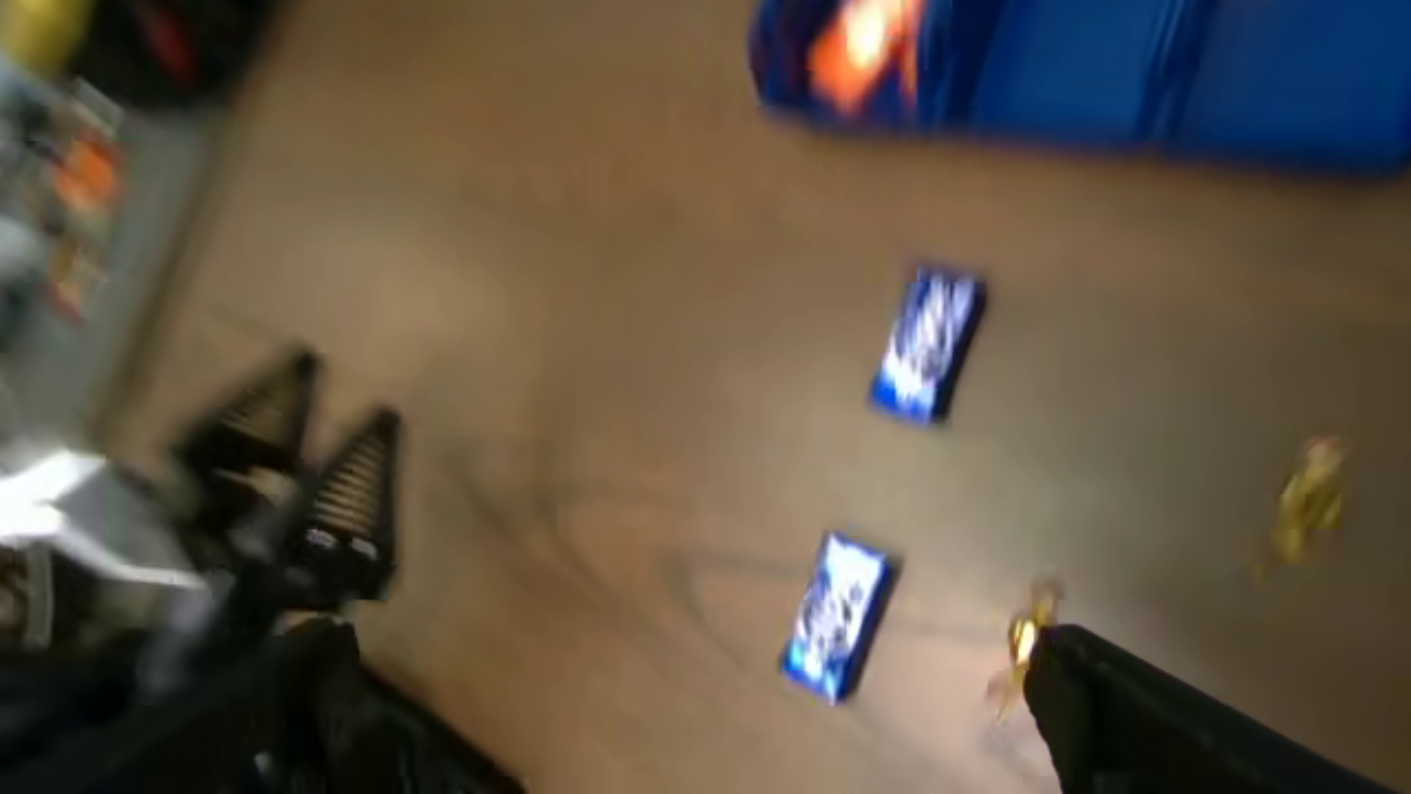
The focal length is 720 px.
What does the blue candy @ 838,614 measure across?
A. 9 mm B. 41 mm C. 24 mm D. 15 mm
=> B.
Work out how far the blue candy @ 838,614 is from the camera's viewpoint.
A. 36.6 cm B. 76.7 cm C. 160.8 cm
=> A.
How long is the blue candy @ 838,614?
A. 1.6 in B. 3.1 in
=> B.
